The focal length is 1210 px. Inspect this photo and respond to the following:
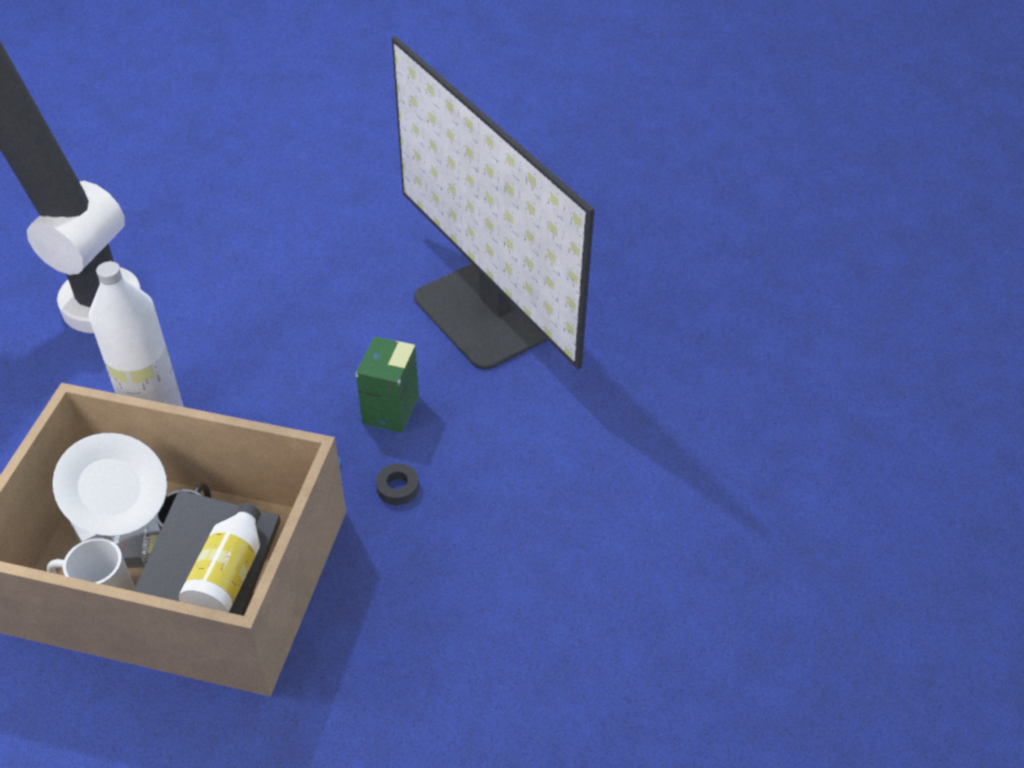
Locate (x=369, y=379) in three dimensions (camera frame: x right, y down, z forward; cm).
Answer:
(-20.9, -0.7, 176.9)

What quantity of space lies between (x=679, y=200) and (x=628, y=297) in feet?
0.92

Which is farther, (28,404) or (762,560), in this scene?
(28,404)

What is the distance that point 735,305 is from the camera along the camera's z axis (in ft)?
6.69

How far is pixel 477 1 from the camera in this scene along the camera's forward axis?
266.9cm

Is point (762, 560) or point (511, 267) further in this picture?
point (511, 267)

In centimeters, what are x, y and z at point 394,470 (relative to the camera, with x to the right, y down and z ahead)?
(-17.3, 12.7, 177.2)

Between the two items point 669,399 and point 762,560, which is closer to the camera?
point 762,560

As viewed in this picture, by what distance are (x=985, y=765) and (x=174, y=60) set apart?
199.6cm

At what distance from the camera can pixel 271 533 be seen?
1582 mm

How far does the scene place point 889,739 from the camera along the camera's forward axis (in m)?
1.52

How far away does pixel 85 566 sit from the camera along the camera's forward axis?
5.275 feet

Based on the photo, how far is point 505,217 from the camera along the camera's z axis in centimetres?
179.6

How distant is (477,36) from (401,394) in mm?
1097

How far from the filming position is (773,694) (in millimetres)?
1560

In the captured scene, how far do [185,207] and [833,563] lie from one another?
129.1cm

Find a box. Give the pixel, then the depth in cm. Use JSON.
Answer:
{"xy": [387, 384], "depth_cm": 176.6}

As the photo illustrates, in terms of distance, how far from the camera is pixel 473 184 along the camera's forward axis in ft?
6.03
